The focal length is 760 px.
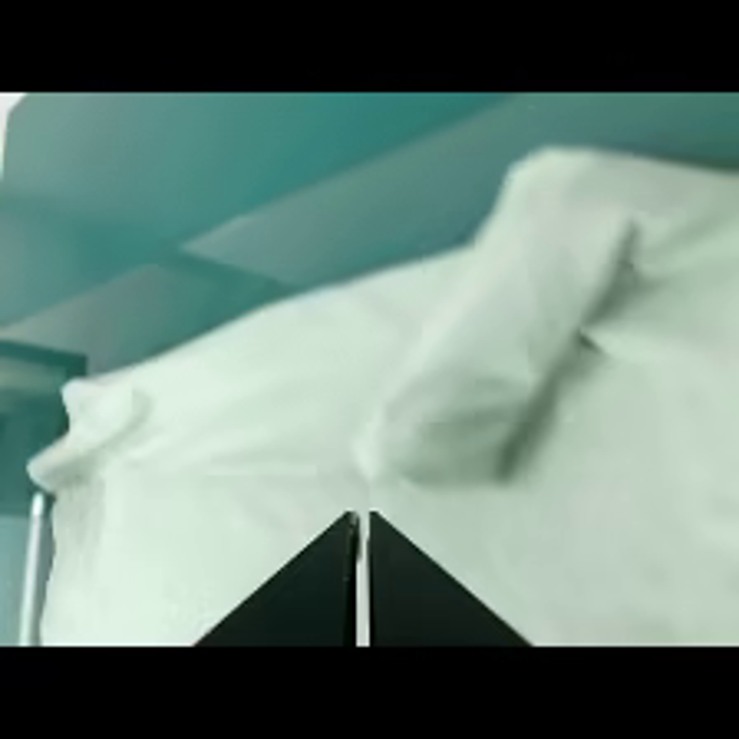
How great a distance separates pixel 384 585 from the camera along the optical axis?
130 millimetres

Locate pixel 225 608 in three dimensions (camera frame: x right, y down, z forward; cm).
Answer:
(-5.3, 11.2, 42.5)

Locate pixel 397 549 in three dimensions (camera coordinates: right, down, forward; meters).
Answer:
(0.014, 0.026, 0.143)

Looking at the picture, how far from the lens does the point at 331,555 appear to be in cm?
13.9

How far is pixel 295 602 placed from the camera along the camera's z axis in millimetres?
120

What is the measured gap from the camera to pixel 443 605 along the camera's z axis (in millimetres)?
117

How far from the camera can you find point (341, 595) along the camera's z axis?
0.128 meters

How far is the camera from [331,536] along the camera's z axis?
0.149 meters

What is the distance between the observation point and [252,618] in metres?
0.115

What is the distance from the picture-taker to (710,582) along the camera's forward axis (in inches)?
9.70

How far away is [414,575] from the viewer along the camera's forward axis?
0.424 ft

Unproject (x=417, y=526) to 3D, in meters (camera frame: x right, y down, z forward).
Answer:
(0.042, 0.050, 0.329)
